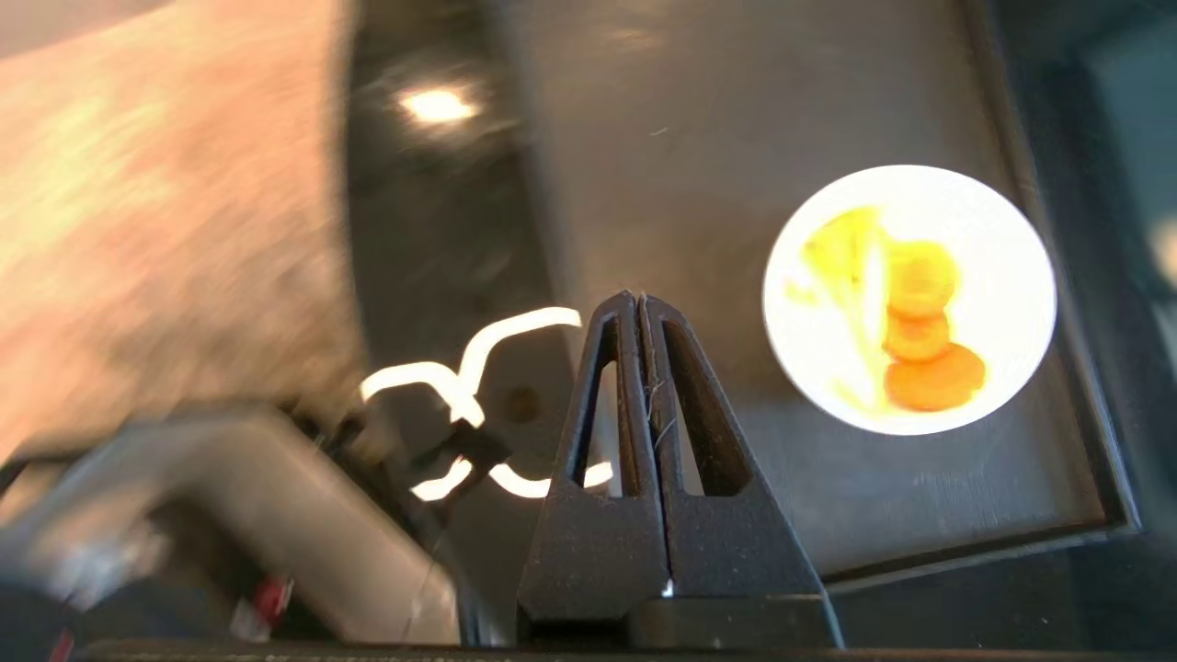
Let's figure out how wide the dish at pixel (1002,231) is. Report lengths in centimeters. Around 12.7 cm, I'd say.
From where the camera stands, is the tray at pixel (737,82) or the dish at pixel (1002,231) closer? The dish, I think.
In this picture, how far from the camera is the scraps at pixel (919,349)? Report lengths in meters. Somewhere near 0.287 m.
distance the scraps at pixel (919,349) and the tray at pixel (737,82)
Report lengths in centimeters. Approximately 16.7 cm.
